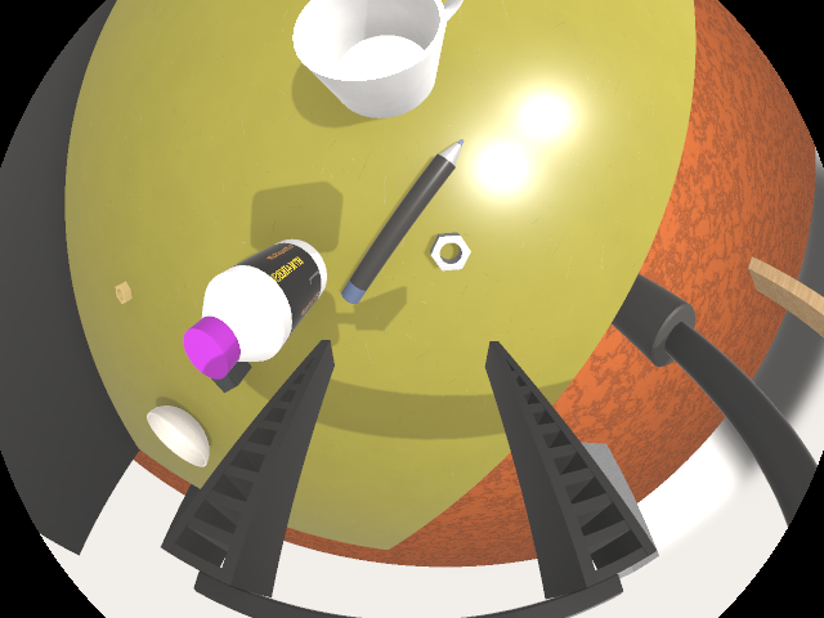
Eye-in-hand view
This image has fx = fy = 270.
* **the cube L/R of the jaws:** left
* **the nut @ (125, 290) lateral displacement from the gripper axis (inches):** left: 14.7
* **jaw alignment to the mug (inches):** left: 1.1 / up: 7.0
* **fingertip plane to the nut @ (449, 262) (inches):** 4.1
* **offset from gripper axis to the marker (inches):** left: 0.3 / up: 1.6
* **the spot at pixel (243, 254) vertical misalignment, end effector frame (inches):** up: 0.8
